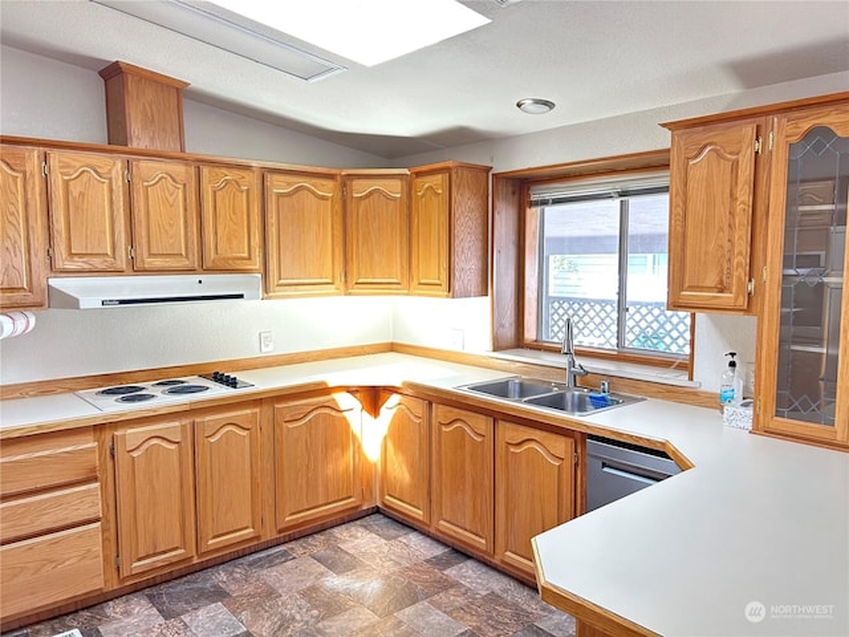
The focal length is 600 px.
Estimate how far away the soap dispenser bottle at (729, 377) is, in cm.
252.0
